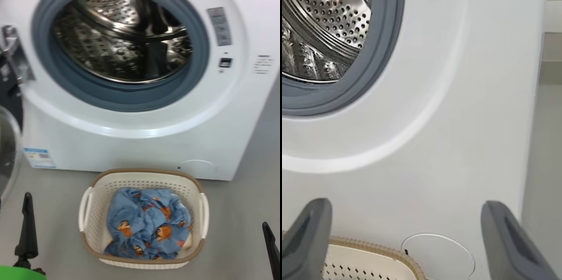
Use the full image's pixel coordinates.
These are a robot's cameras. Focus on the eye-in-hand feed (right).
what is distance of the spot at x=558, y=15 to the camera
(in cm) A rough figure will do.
It's about 113 centimetres away.
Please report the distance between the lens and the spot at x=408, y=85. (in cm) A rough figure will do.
The depth is 40 centimetres.
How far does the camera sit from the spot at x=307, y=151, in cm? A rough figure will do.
Somewhere near 50 centimetres.
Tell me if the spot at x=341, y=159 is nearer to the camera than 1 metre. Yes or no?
Yes.
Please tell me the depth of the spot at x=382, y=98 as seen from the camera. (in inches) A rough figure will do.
The depth is 17 inches.
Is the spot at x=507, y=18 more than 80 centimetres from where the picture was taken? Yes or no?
No.
